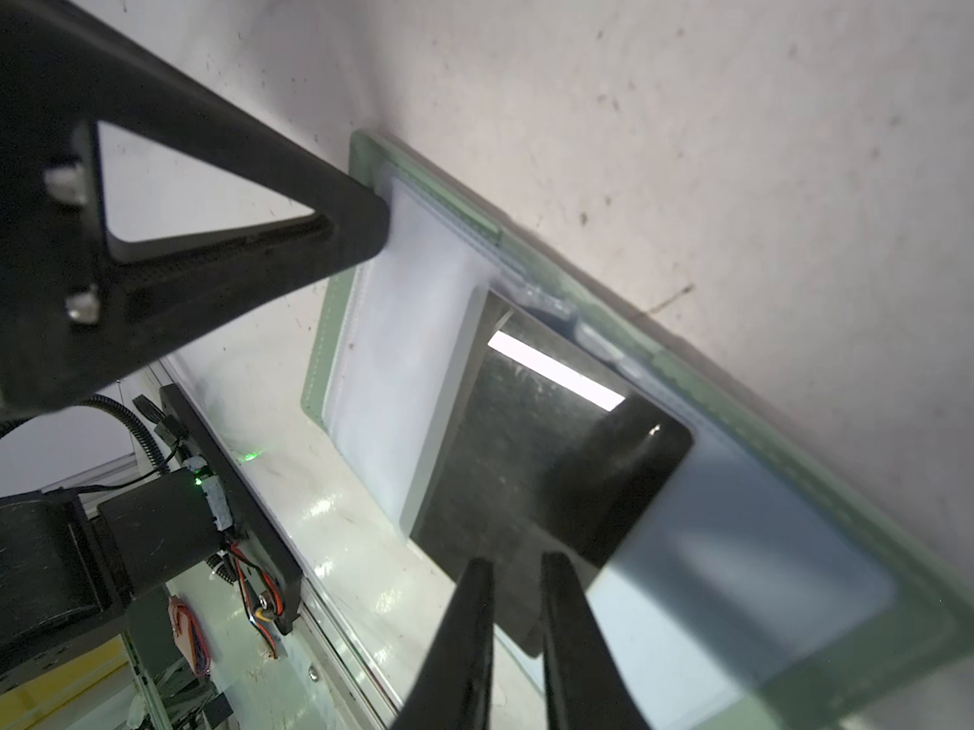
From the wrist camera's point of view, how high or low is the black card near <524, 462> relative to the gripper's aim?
0.8 cm up.
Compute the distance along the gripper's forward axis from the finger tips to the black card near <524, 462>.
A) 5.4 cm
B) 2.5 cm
B
